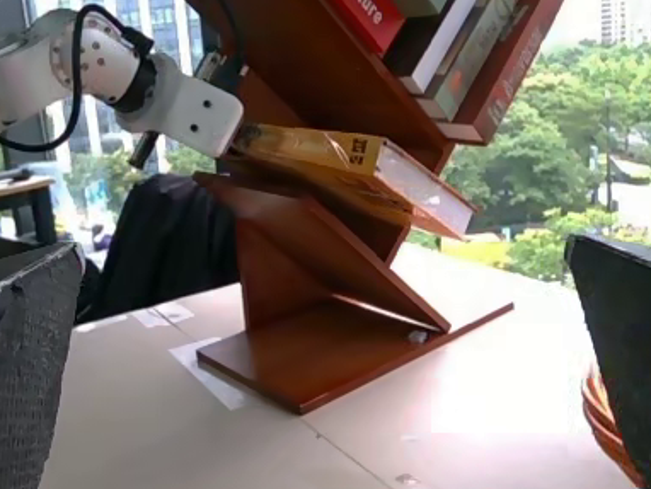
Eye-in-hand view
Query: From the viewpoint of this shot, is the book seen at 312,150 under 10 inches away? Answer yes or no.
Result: no
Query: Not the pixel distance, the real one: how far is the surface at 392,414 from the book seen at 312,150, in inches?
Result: 8.0 inches
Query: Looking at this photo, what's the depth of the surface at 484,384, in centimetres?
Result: 53.8 centimetres
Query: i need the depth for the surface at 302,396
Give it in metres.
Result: 0.518 metres
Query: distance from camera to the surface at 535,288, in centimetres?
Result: 71.7 centimetres
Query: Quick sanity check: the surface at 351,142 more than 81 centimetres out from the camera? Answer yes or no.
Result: no
